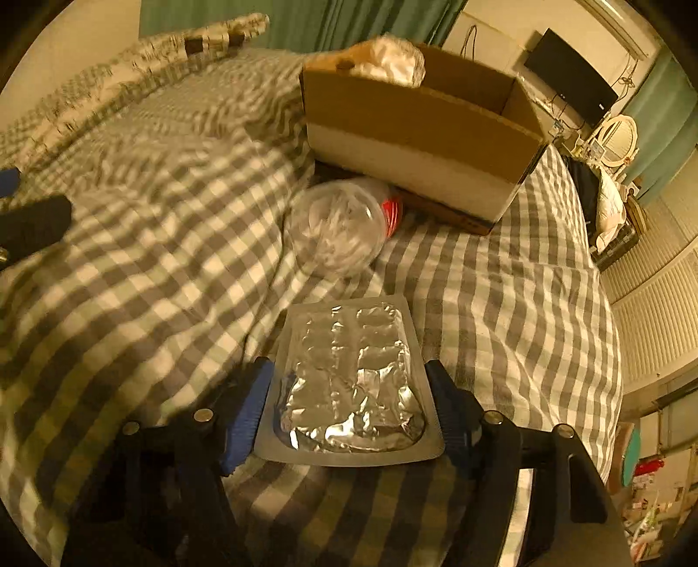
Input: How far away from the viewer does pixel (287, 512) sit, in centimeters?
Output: Approximately 6.9 cm.
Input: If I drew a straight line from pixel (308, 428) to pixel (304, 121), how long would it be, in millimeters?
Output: Approximately 262 mm.
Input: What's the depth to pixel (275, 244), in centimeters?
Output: Approximately 16.5 cm.
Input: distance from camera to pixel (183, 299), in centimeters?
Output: Approximately 10.6 cm.
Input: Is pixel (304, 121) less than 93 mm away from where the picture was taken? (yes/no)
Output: No.
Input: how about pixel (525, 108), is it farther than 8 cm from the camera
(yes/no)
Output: Yes.
